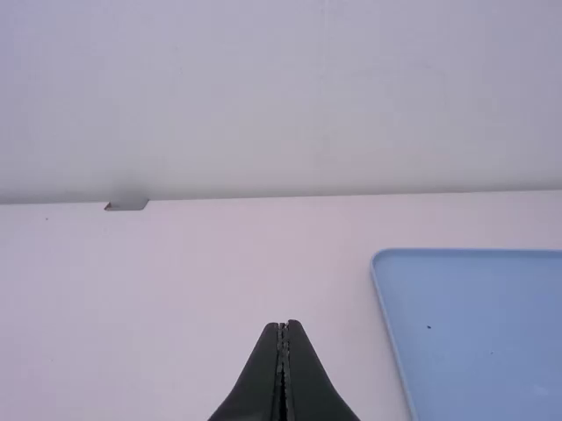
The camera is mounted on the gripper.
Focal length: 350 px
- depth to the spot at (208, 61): 49.6 centimeters
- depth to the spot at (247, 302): 37.7 centimeters
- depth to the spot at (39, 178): 58.2 centimeters
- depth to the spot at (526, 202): 56.2 centimeters
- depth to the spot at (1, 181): 58.1 centimeters
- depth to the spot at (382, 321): 35.2 centimeters
